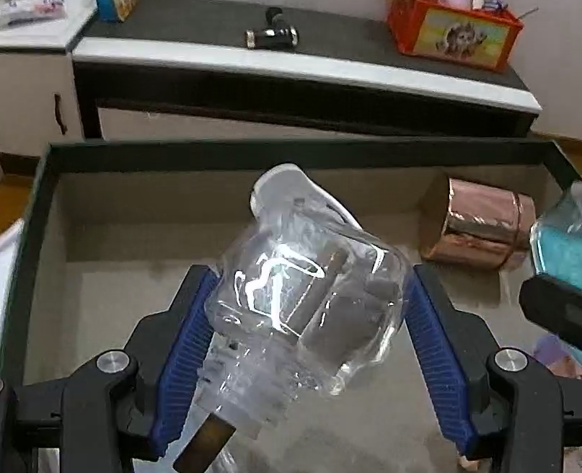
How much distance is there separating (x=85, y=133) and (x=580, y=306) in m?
1.120

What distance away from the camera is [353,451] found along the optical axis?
163mm

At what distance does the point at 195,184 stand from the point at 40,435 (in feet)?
0.469

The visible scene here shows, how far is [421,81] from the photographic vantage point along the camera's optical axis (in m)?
0.949

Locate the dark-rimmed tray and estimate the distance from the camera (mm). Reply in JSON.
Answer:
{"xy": [289, 148], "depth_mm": 197}

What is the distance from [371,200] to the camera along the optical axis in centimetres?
22.5

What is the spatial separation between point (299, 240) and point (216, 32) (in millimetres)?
973

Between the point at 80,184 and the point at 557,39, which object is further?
the point at 557,39

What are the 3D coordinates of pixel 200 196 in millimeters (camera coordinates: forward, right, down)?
(202, -42, -18)

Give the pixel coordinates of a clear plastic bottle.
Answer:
(311, 300)

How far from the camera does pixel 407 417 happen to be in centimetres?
17.5

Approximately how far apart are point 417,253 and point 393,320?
119 mm

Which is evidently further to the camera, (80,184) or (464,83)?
(464,83)

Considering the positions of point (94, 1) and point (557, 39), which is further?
point (557, 39)

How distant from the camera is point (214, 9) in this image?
1.040 m

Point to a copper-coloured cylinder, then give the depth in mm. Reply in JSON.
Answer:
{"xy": [477, 224], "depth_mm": 199}

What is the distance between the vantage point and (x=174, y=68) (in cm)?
87.3

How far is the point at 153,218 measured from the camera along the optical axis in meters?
0.204

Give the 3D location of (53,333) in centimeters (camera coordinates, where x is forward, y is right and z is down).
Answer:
(15.7, -9.4, 4.2)

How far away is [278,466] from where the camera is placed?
156 mm
